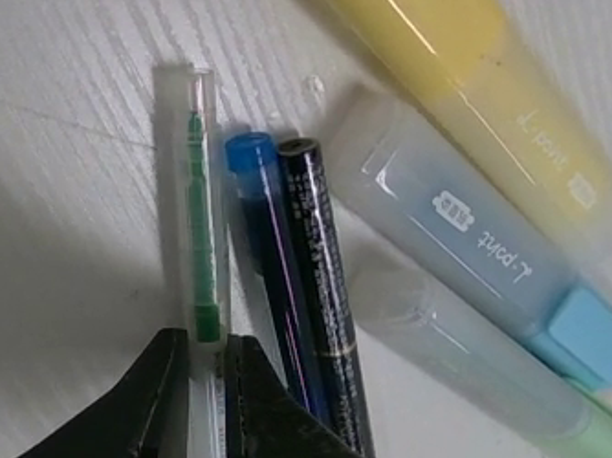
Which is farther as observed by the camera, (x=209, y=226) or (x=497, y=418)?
(x=497, y=418)

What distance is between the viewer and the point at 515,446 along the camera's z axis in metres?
0.217

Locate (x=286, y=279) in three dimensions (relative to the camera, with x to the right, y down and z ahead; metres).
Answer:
(-0.004, 0.010, 0.148)

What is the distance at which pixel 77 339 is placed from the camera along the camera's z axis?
13.7 cm

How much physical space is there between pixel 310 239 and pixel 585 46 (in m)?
0.086

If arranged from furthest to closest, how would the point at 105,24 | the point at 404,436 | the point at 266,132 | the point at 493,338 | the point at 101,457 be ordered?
the point at 404,436 → the point at 493,338 → the point at 266,132 → the point at 105,24 → the point at 101,457

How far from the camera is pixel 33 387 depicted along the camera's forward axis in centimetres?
13.5

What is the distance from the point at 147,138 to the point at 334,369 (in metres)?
0.067

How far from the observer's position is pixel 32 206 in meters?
0.125

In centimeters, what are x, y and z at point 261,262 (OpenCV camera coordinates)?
(-0.9, 0.7, 14.7)

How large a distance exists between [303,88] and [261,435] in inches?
3.08

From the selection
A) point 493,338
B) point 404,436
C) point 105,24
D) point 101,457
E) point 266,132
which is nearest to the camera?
point 101,457

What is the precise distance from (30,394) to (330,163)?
7.6 cm

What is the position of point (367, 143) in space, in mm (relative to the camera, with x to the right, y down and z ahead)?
(12, -17, 146)

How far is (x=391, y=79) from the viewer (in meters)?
0.153

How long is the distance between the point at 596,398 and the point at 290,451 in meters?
0.147

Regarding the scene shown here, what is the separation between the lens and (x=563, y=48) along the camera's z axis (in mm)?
176

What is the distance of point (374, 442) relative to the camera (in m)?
0.187

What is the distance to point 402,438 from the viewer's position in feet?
0.628

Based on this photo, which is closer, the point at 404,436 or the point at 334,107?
the point at 334,107

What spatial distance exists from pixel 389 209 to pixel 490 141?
0.082 feet

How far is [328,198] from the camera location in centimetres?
14.8
